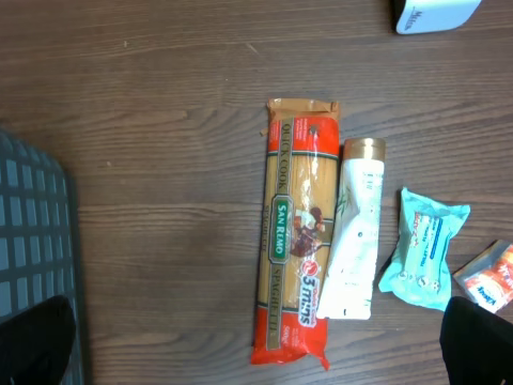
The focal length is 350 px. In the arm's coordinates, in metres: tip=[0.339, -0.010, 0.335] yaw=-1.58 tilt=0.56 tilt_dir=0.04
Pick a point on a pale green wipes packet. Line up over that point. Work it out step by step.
Pale green wipes packet: at (416, 277)
Going straight down, the gripper lands at: (259, 249)
Offset right in the image ~ 0.181 m
Offset up in the image ~ -0.028 m
Image right, in the arm's axes = (cos(yaw), sin(yaw)) = (cos(-1.58), sin(-1.58)) = (-0.009, -1.000)
Image up, in the arm's axes = (-sin(yaw), cos(yaw)) = (1.000, -0.009)
Move = offset right * image right + offset up * image up = 0.181 * (-0.009, -1.000) + (-0.028) * (1.000, -0.009) = (-0.030, -0.181) m
New position = tip + move = (0.339, -0.010) + (-0.030, -0.181) = (0.309, -0.191) m
Distance to move = sqrt((-0.030)**2 + (-0.181)**2) = 0.183 m
Lined up already (within 0.02 m)? 0.183 >= 0.02, so no
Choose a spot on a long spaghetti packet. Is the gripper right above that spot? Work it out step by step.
Long spaghetti packet: at (299, 202)
Going straight down, the gripper lands at: (259, 249)
Offset right in the image ~ 0.047 m
Offset up in the image ~ 0.056 m
Image right, in the arm's axes = (cos(yaw), sin(yaw)) = (cos(-1.58), sin(-1.58)) = (-0.009, -1.000)
Image up, in the arm's axes = (-sin(yaw), cos(yaw)) = (1.000, -0.009)
Move = offset right * image right + offset up * image up = 0.047 * (-0.009, -1.000) + 0.056 * (1.000, -0.009) = (0.056, -0.048) m
New position = tip + move = (0.339, -0.010) + (0.056, -0.048) = (0.395, -0.058) m
Distance to move = sqrt(0.056**2 + (-0.048)**2) = 0.074 m
Lined up (within 0.02 m)? 0.074 >= 0.02, so no
